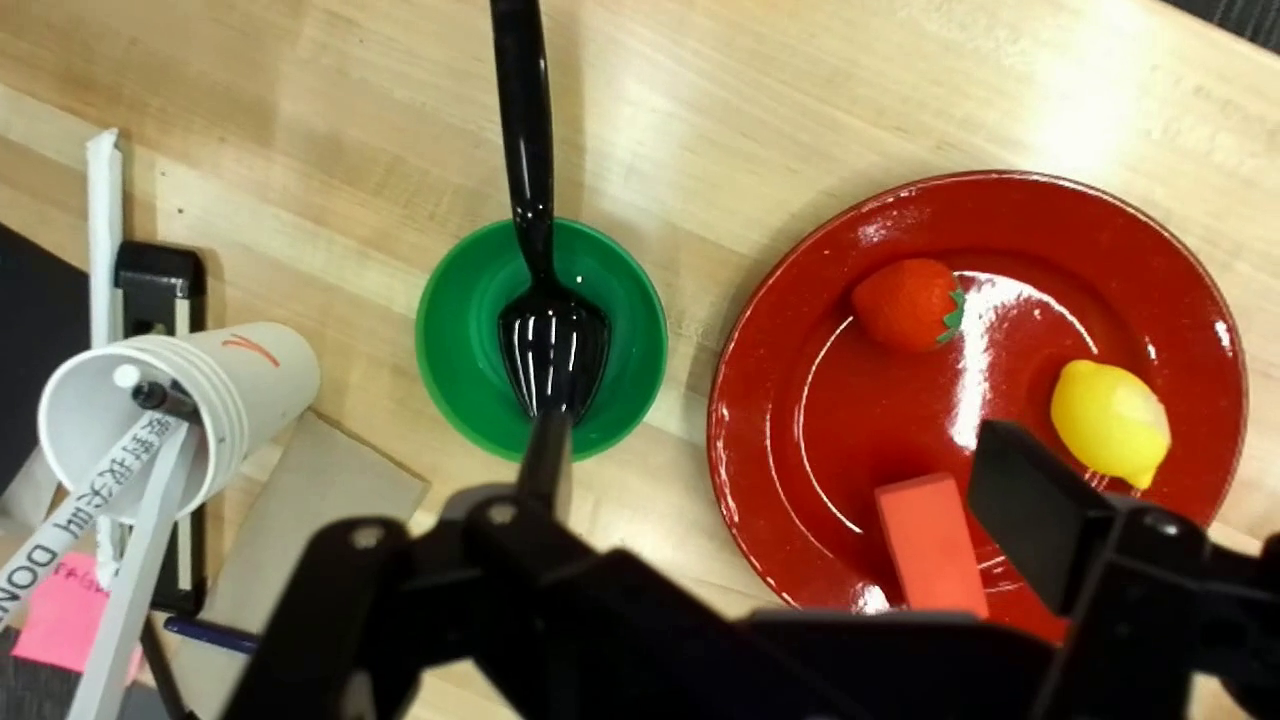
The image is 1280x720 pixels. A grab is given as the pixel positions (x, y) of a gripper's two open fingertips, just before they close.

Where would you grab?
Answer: [[857, 540], [971, 510]]

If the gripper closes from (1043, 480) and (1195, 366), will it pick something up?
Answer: Yes

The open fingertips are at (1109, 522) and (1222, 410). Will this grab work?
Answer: No

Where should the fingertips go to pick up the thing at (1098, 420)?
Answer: [[1066, 467], [1172, 384]]

